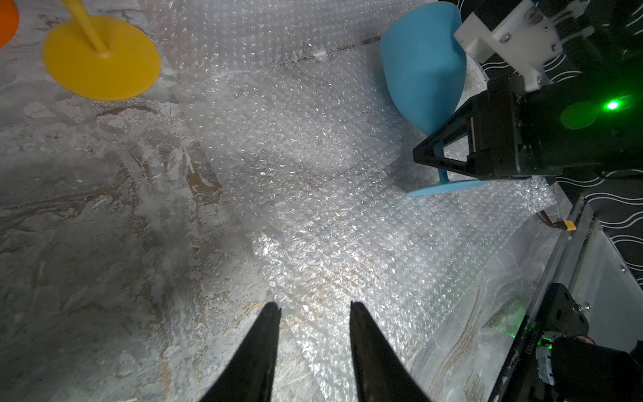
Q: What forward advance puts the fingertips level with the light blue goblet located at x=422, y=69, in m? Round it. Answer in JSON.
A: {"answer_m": 0.19}
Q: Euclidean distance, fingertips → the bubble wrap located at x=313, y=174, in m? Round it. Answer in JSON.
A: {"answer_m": 0.15}
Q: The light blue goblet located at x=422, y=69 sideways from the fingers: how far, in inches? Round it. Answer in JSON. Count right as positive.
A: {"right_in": 4}
